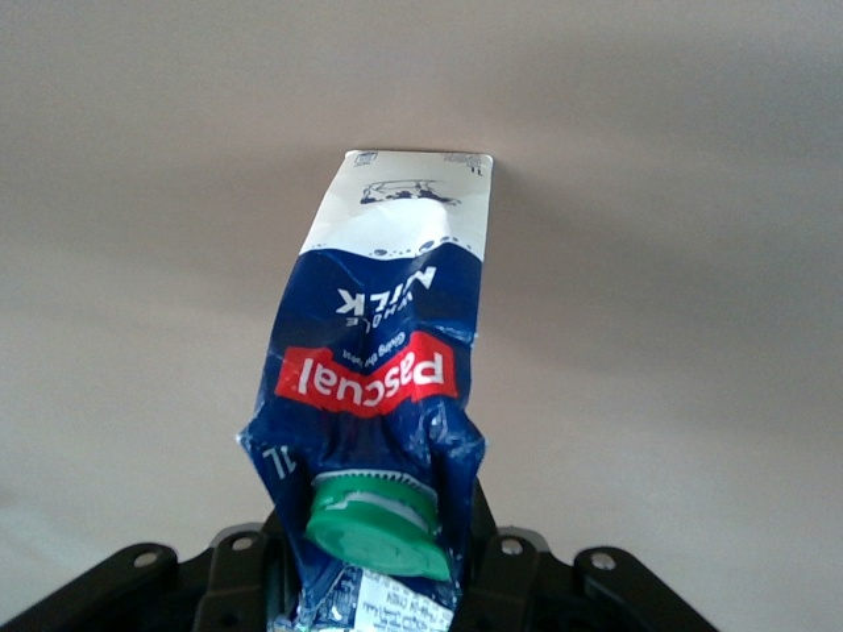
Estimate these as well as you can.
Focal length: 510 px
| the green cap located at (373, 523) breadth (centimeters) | 2.8 |
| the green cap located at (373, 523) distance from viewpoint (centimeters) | 11.2 |
